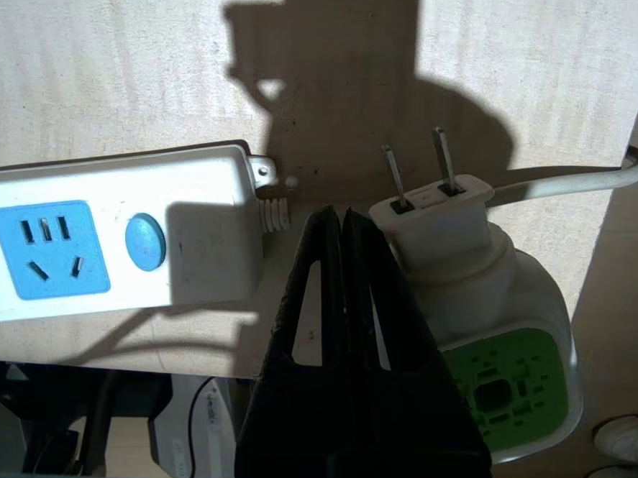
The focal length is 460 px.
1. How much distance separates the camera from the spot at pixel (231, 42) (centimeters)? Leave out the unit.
16.6
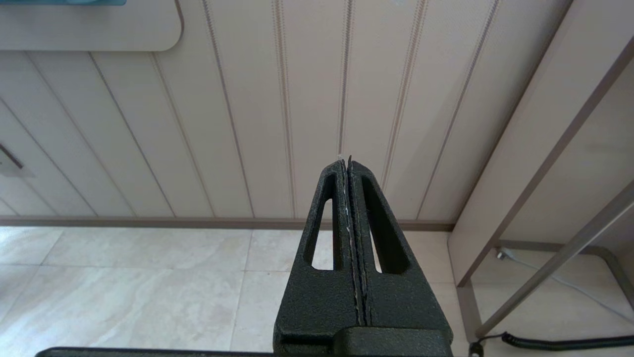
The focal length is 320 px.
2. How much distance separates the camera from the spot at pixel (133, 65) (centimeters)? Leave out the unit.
63.6
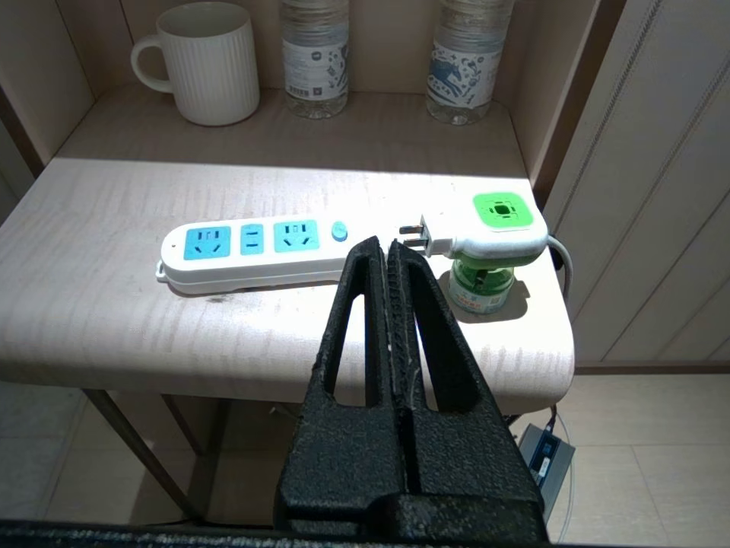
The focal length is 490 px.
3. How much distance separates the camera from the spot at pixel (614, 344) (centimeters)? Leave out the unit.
111.3
